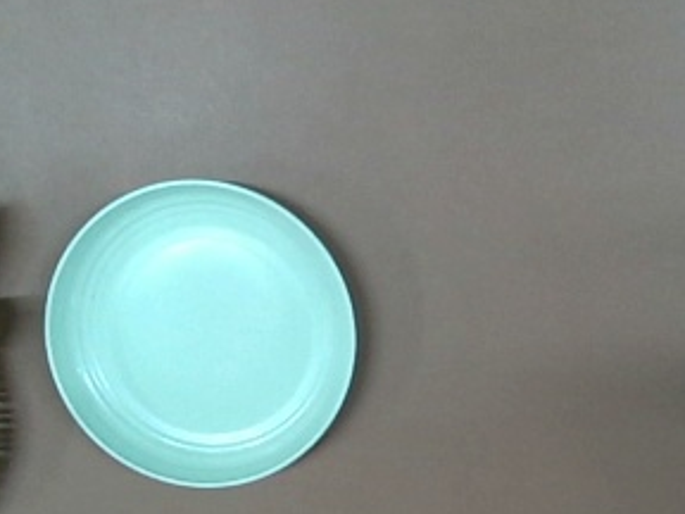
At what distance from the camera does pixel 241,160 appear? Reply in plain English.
The z-distance from the camera to pixel 241,160 is 596 mm.
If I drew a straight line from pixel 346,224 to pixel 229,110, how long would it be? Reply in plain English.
The distance of pixel 346,224 from pixel 229,110 is about 102 mm.
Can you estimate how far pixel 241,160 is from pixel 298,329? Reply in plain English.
In the real scene, pixel 298,329 and pixel 241,160 are separated by 114 mm, point to point.
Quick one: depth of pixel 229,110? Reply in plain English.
The distance from the camera to pixel 229,110 is 593 mm.
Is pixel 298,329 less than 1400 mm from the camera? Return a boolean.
True
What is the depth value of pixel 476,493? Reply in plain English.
The distance between the lens and pixel 476,493 is 608 mm.
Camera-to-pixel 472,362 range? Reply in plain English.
Pixel 472,362 lies at roughly 598 mm from the camera.
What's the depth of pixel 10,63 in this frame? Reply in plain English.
Relative to the camera, pixel 10,63 sits at a depth of 602 mm.
